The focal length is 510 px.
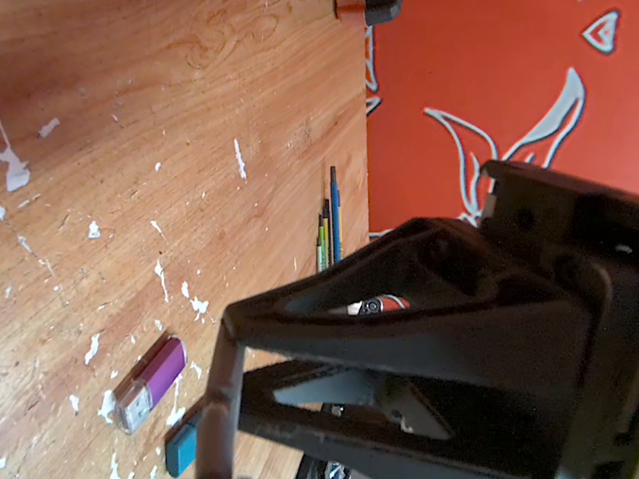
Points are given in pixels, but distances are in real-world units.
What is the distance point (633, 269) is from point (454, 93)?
1.957 ft

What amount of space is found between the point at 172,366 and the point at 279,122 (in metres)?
0.191

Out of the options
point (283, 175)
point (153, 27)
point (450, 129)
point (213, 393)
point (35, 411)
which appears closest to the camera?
point (213, 393)

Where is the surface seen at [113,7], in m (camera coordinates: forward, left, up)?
(0.184, 0.080, 0.085)

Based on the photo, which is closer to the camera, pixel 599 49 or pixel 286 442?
pixel 286 442

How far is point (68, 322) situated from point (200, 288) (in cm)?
10.3

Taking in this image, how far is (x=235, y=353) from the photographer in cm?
13.2

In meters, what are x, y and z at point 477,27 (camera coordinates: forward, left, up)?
(0.666, -0.183, 0.243)

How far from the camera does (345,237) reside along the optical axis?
59.2 cm

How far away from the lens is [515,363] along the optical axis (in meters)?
0.142

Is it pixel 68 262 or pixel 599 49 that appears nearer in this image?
pixel 68 262

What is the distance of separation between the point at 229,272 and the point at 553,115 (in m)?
0.531

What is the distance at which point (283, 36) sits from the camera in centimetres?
36.5

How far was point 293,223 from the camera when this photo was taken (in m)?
0.415

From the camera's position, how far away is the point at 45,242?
160 mm

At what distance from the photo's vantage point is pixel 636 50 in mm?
638

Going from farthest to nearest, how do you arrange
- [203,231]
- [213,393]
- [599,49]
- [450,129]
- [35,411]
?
[450,129] → [599,49] → [203,231] → [35,411] → [213,393]

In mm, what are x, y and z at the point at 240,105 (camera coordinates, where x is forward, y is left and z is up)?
(304, 49, 76)

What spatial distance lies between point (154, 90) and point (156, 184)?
39mm

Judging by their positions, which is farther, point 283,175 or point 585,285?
point 283,175

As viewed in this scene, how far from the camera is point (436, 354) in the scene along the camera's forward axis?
13.7 centimetres

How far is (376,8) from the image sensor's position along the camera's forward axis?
469 mm

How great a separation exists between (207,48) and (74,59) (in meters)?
0.103
